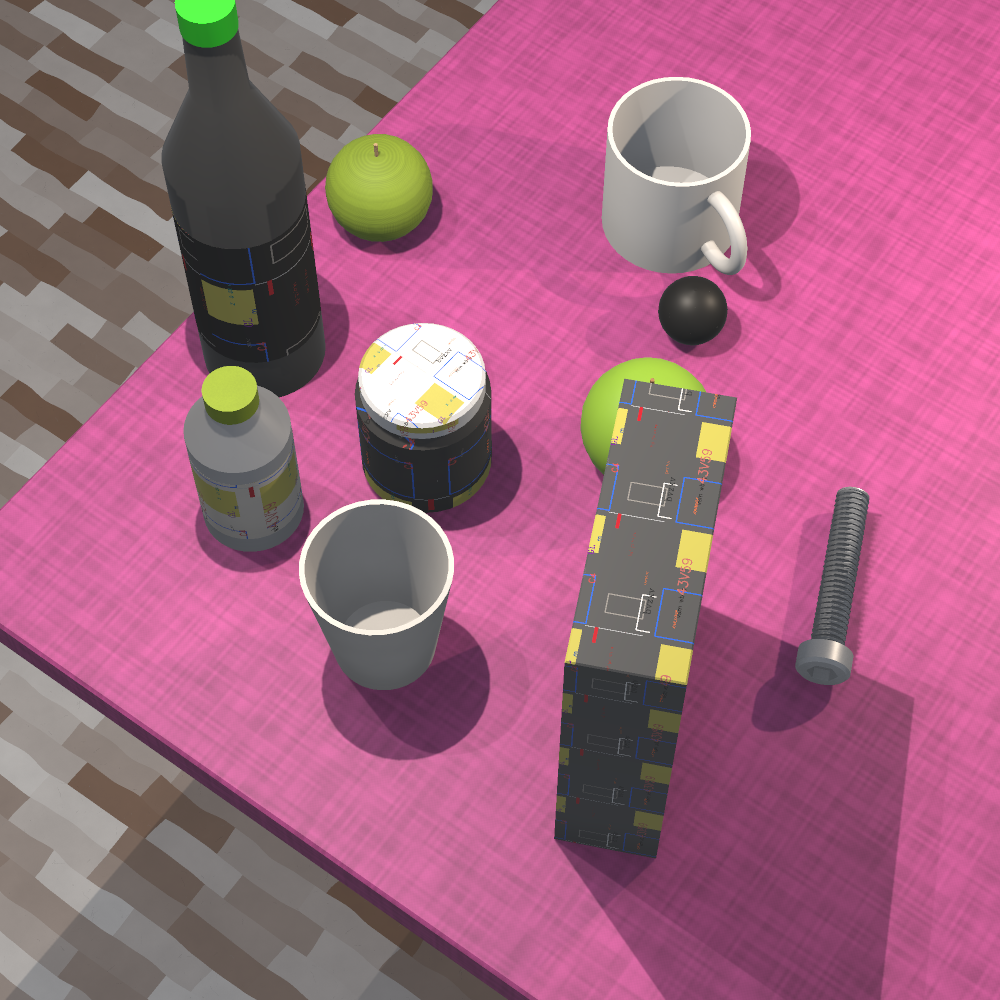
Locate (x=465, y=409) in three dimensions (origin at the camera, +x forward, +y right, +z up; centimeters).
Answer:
(114.5, -1.9, 5.1)

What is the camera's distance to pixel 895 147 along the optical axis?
1.365m

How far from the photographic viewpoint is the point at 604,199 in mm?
1307

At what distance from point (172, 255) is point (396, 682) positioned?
1.248m

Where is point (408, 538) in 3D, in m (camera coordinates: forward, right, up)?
(1.134, -0.051, -0.021)

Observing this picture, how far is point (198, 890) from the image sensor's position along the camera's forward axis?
1.918 m

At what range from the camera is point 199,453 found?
113.3 cm

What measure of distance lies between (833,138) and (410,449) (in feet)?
1.336

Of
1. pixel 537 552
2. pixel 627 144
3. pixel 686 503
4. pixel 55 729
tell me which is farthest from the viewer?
pixel 55 729

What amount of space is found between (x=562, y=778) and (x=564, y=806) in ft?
0.118

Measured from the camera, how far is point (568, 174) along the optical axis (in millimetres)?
1353

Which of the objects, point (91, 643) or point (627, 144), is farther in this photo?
point (627, 144)

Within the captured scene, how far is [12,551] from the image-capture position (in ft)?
3.960

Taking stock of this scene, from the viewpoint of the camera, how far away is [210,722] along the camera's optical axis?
3.775ft

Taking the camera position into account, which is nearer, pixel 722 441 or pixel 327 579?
pixel 722 441

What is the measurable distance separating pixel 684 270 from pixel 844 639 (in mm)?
282

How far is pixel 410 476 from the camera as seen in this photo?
118.0 centimetres
